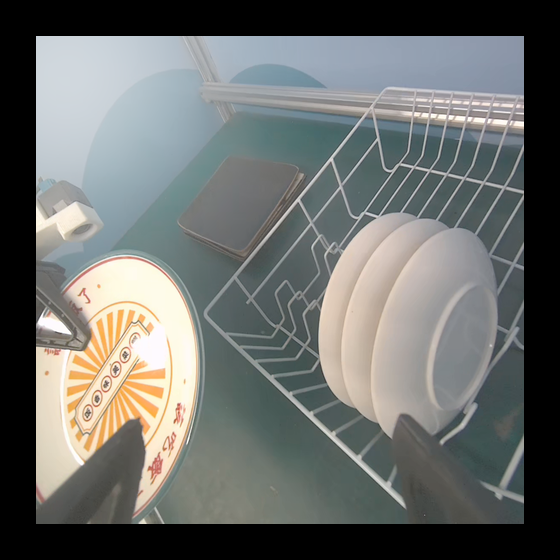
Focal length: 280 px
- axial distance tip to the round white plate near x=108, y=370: 119 mm
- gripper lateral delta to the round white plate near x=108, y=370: left 129 mm
